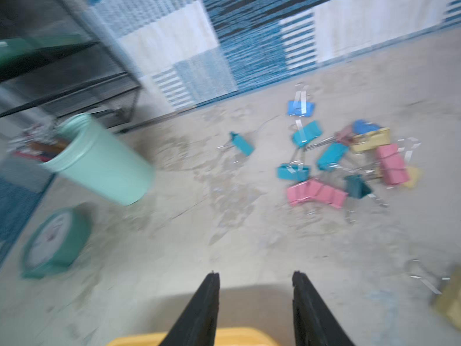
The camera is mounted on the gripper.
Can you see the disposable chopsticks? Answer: no
